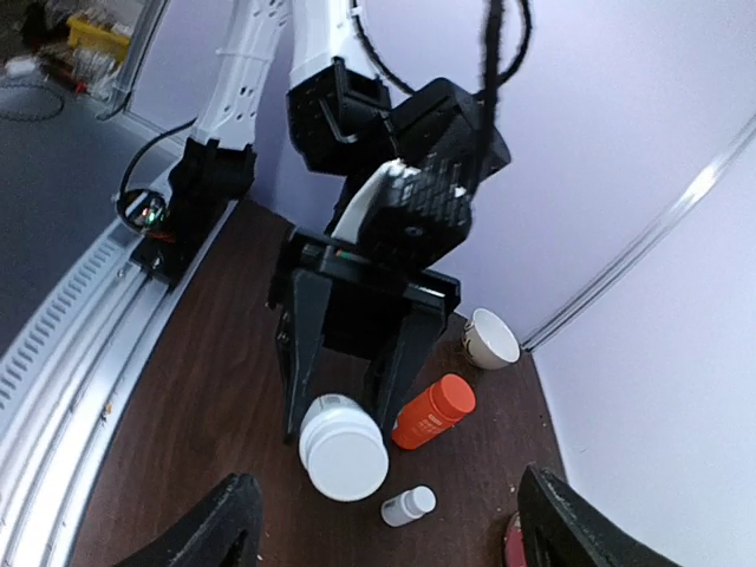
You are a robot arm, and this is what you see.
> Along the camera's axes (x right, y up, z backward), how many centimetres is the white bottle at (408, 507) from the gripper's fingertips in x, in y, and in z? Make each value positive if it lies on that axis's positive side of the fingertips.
(2.3, -17.6, -27.1)
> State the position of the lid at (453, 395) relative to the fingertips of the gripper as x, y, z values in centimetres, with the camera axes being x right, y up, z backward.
(7.5, -7.2, -33.7)
